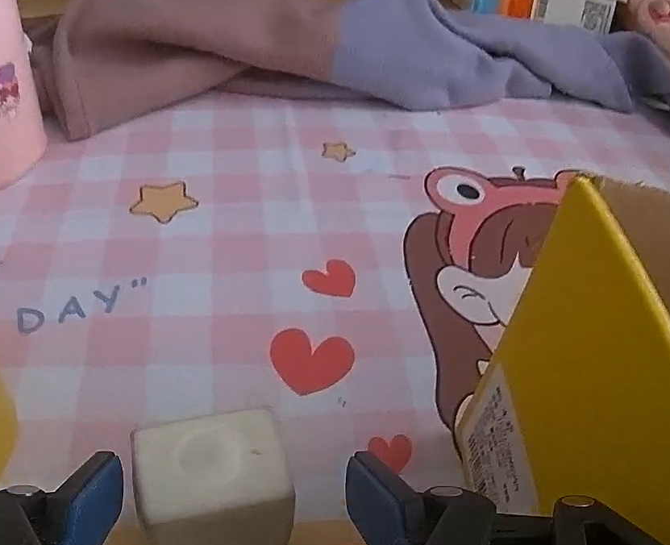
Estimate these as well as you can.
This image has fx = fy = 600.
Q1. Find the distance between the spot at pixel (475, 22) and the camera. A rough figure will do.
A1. about 42 centimeters

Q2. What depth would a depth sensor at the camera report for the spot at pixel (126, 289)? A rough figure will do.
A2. about 26 centimeters

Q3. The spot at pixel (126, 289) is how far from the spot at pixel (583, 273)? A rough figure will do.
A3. about 19 centimeters

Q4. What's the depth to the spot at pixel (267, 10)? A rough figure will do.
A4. about 37 centimeters

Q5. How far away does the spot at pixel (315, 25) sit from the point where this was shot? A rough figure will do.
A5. about 37 centimeters

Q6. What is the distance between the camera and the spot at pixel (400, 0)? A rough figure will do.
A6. about 38 centimeters

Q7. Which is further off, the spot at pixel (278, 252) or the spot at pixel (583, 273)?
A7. the spot at pixel (278, 252)

